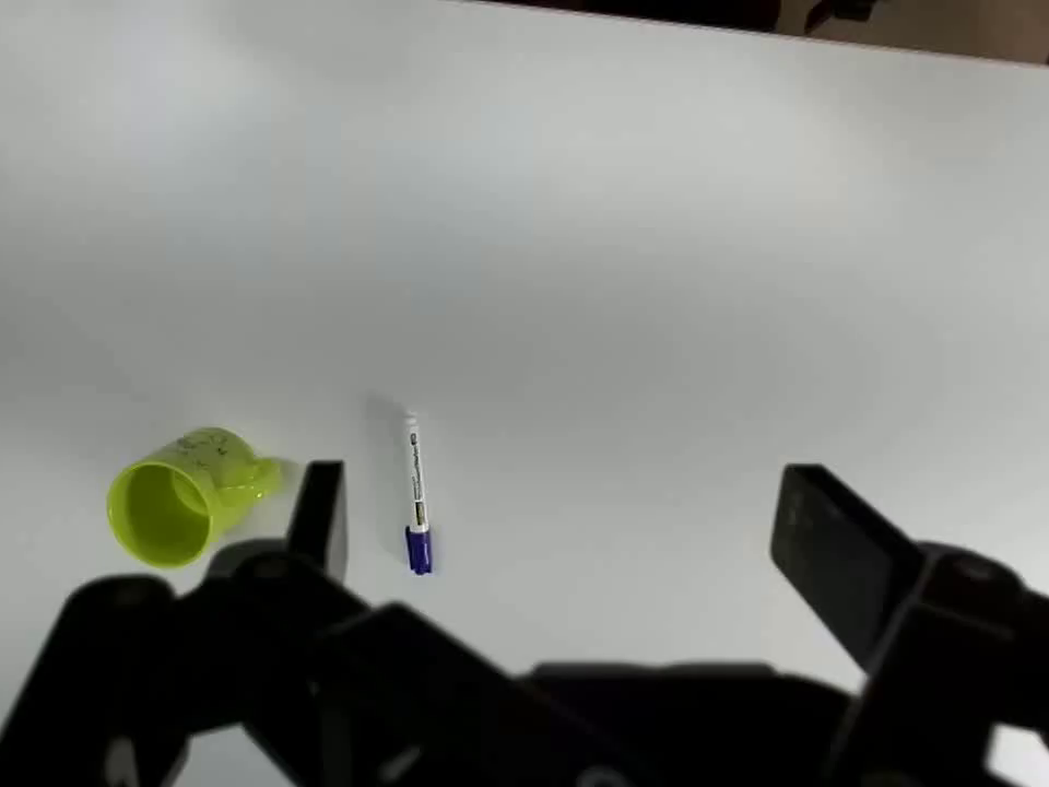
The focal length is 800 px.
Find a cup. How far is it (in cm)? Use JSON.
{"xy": [189, 515], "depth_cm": 66.8}
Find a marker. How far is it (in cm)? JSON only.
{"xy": [417, 533], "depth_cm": 65.3}
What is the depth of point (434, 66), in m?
0.56
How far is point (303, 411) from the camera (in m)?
0.65
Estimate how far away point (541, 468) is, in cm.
62.1
